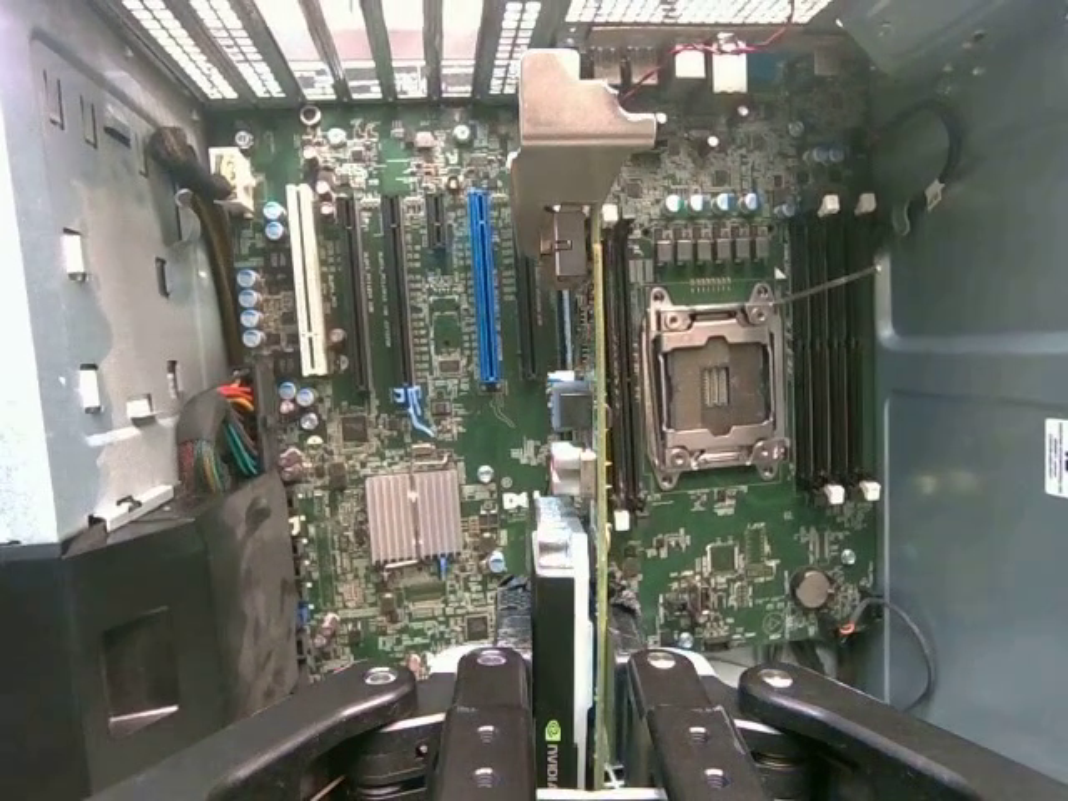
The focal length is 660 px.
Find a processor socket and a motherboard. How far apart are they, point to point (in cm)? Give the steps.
Processor socket: at (713, 371), depth ≈ 33.7 cm
Motherboard: at (421, 349), depth ≈ 31.9 cm
Offset in the image plane ≈ 14.7 cm
Depth offset = 33.7 - 31.9 = 1.8 cm
Straight-line distance = √(offset in the image plane² + depth offset²) = √(14.7² + 1.8²) = 14.8 cm
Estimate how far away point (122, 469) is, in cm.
20.3
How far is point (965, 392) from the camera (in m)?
0.29
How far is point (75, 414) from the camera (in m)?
0.18
